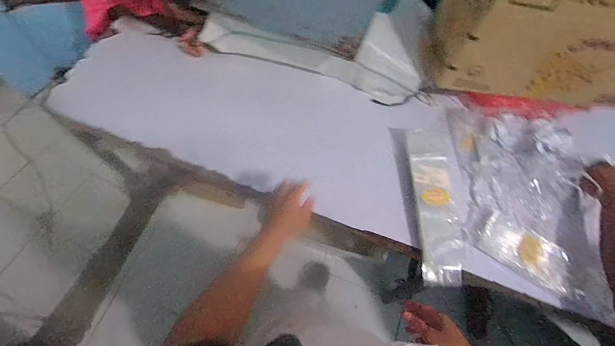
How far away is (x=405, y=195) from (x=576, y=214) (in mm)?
394

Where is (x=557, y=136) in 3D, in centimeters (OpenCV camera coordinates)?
(62.8, -9.2, 78.0)

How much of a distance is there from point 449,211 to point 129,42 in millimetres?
1089

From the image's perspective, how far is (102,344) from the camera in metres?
1.260

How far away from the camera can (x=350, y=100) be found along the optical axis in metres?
0.894

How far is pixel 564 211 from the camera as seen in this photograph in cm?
74.3

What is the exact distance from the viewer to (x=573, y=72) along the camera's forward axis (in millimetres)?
702

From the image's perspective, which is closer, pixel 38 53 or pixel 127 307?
pixel 127 307

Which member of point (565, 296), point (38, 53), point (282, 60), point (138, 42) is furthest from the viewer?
point (38, 53)

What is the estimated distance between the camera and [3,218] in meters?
1.579

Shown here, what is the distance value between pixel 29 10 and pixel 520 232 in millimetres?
2108

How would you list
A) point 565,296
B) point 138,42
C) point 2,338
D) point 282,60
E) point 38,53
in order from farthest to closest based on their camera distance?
point 38,53
point 2,338
point 138,42
point 282,60
point 565,296

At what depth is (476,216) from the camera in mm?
750

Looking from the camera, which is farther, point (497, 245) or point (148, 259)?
point (148, 259)

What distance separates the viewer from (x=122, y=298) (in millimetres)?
1354

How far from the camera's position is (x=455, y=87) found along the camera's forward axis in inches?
30.87

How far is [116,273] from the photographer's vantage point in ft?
4.484

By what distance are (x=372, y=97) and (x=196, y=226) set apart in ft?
3.408

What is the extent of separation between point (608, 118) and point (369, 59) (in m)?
0.665

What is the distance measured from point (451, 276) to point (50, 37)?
1.972 meters

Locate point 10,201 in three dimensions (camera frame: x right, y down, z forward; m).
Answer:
(-1.525, 0.144, 1.598)

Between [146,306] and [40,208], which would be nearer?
[146,306]

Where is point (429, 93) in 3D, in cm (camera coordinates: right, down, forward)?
(36.6, -23.8, 93.1)
